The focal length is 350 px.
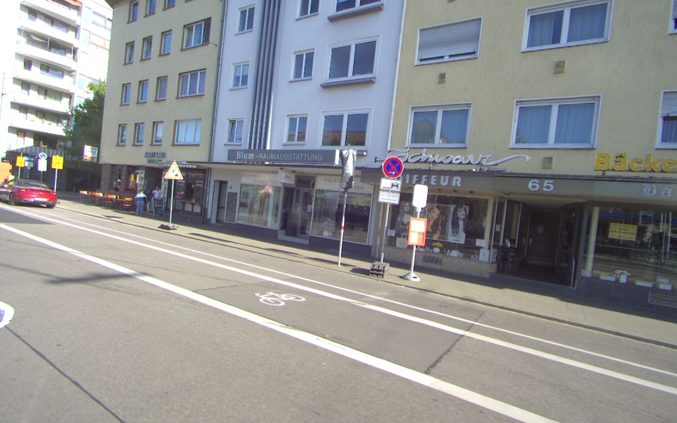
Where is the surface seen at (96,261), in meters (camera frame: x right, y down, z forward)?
(-5.16, 0.82, 7.37)

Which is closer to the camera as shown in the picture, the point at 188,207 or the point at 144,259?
the point at 144,259

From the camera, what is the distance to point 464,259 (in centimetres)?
1162

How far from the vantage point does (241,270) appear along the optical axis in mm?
8351

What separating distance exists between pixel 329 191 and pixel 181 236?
6.31m

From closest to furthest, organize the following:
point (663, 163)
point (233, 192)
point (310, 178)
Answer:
point (663, 163), point (310, 178), point (233, 192)

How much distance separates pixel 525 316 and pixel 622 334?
5.53 ft

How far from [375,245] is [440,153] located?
4.01 meters

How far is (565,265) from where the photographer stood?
11.9 meters

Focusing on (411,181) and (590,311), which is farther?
(411,181)

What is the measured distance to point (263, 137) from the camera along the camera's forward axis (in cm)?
1638

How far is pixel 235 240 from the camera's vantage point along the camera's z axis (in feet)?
46.4

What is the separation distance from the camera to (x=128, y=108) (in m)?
23.6

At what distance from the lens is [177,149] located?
2043 centimetres

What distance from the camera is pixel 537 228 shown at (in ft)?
53.1

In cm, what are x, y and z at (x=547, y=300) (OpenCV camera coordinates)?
(532, 197, 892)

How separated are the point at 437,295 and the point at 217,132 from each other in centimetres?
1490

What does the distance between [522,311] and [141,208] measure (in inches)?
794

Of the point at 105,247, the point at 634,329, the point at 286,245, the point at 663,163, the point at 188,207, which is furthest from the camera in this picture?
the point at 188,207

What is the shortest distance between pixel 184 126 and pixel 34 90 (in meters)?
36.7

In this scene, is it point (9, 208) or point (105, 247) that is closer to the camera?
point (105, 247)

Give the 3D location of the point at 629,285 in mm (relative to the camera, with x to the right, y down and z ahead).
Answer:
(7810, 1683, 9380)

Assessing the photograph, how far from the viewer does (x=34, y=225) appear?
38.2 ft
